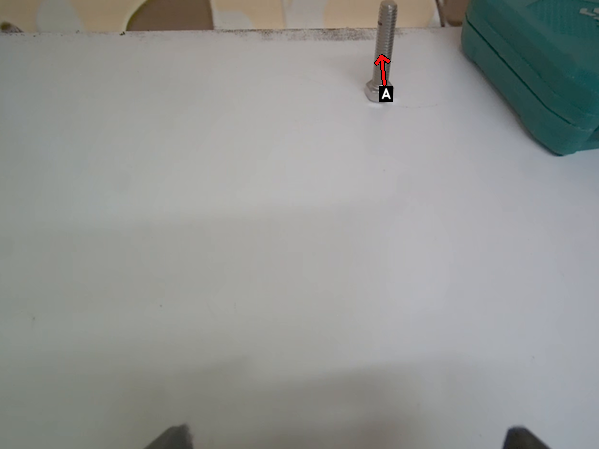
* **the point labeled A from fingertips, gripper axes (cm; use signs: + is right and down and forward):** [+3, -11, +23]
